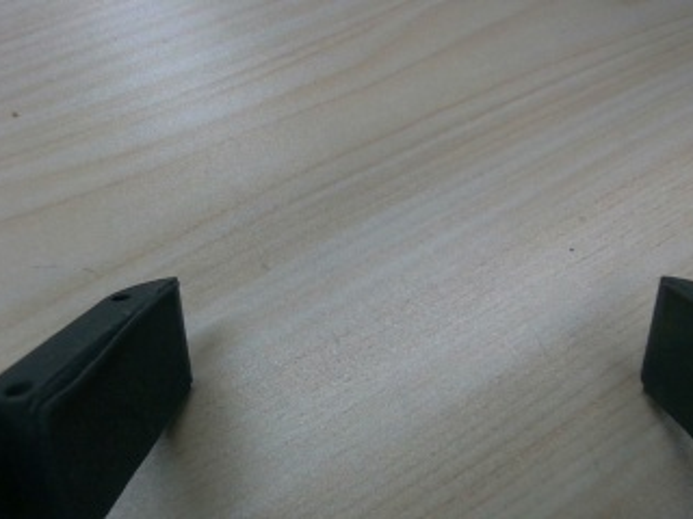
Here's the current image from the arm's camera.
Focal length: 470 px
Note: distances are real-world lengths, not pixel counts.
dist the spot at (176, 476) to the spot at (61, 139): 110 mm
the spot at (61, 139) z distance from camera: 151 mm
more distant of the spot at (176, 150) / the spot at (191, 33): the spot at (191, 33)
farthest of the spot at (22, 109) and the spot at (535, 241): the spot at (22, 109)
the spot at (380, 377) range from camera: 112 mm
